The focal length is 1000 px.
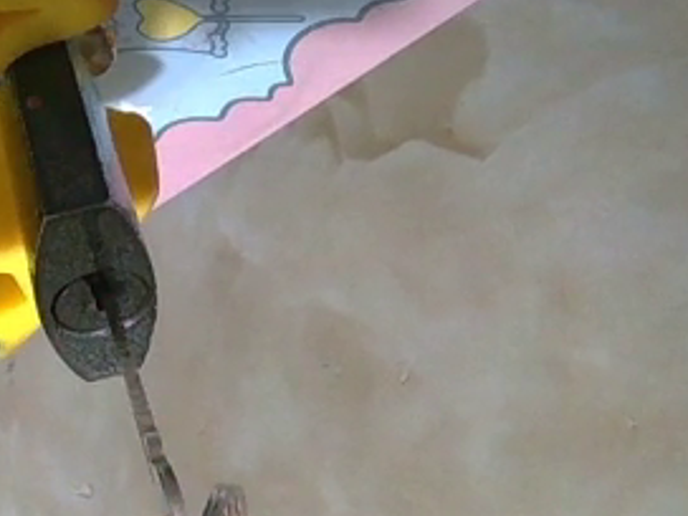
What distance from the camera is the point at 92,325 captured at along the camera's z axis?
0.327 feet

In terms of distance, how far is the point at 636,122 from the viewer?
6.13 inches

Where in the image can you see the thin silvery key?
(158, 446)

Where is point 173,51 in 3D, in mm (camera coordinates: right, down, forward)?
(-25, -31, 146)

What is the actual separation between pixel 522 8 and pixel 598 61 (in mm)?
19

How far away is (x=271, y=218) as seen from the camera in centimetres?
21.1

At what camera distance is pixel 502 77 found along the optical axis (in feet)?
0.57

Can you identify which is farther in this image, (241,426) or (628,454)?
(241,426)

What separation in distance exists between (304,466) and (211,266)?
0.175 ft

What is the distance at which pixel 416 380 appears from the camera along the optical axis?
6.98 inches

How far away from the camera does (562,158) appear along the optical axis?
0.536 ft

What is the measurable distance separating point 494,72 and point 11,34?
0.309 ft

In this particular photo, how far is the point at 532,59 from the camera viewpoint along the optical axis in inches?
6.72

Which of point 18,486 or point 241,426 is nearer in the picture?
point 241,426

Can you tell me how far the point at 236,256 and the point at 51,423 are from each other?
0.08 m

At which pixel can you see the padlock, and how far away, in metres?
[94, 282], 0.098 metres

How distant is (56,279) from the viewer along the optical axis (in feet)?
0.31

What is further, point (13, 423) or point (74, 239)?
point (13, 423)

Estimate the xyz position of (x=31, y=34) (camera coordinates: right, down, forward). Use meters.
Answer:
(-0.035, -0.025, 0.107)
